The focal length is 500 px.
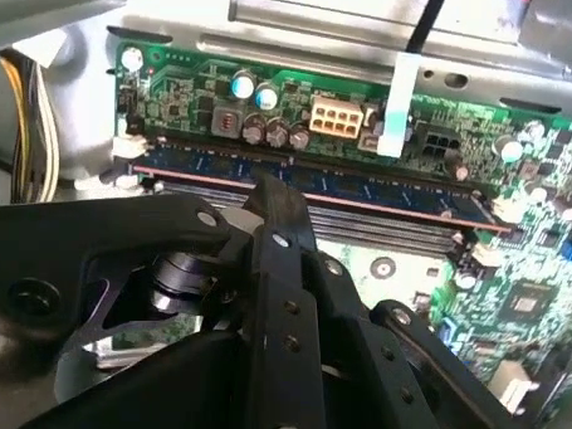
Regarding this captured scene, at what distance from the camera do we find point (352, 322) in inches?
3.86

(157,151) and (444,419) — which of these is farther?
(157,151)

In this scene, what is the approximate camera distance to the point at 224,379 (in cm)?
7.7

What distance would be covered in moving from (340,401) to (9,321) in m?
0.053

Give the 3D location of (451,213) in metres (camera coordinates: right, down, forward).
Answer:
(0.059, 0.000, 0.181)

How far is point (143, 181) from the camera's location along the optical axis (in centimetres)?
20.0

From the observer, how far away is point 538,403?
0.872 ft

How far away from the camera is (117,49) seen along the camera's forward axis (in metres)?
0.184

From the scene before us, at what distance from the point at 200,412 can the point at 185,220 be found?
4.6 cm

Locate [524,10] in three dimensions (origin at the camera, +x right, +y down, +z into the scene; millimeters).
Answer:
(90, -77, 193)

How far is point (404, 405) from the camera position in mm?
79

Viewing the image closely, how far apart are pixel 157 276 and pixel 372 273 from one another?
144mm

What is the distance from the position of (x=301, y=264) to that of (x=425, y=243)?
119 millimetres

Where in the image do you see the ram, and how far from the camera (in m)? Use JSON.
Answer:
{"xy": [361, 185], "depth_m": 0.188}

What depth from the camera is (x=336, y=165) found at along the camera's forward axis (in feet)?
0.646

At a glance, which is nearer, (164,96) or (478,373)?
(164,96)

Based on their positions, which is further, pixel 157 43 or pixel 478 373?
pixel 478 373

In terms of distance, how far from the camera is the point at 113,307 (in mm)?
99
